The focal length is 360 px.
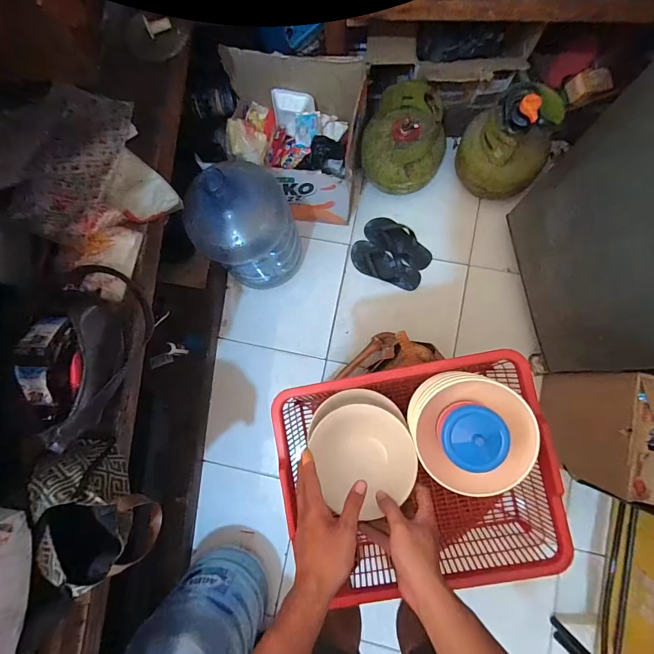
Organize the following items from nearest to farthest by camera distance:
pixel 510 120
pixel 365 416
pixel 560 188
pixel 365 416, pixel 560 188, pixel 510 120

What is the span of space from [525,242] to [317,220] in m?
0.65

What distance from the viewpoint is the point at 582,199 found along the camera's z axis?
77.7 cm

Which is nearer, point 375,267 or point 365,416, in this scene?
point 365,416

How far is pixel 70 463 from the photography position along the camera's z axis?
62.5cm

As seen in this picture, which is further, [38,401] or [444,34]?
[444,34]

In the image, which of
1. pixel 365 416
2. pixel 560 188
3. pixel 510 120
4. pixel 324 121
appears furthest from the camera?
pixel 324 121

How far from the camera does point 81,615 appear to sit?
68.2 cm

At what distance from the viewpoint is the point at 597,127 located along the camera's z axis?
695mm

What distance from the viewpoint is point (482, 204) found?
118.9cm

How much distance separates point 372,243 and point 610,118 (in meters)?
0.65

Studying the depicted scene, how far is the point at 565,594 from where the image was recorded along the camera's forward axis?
1.05 metres

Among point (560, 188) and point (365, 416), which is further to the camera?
point (560, 188)

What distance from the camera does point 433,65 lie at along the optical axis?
0.95m

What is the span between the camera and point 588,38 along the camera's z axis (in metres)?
1.14

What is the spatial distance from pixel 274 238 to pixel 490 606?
4.237ft

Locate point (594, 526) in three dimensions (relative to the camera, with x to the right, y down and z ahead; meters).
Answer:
(0.787, 0.589, 1.060)

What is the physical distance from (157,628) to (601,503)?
4.020 feet

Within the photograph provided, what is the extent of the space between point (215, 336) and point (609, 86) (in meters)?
1.41

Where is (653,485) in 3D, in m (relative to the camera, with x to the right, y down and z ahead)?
(0.673, 0.328, 0.742)

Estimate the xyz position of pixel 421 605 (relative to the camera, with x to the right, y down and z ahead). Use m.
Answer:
(0.101, 0.299, 0.385)

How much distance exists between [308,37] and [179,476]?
1395 mm

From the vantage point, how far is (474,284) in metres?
1.16
